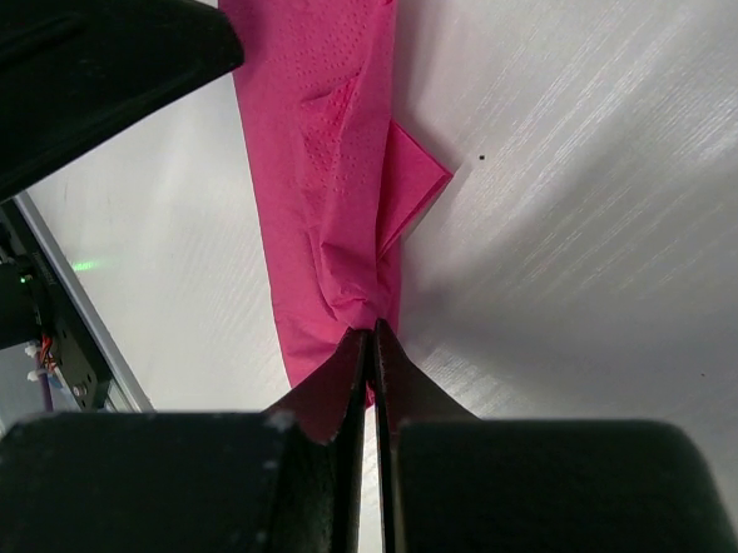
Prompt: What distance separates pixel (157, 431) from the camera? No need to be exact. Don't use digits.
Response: Three centimetres

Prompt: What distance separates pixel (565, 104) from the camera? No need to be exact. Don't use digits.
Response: Ten centimetres

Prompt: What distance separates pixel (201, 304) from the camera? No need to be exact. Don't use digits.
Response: Twenty-three centimetres

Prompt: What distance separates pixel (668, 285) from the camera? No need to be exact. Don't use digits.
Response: Ten centimetres

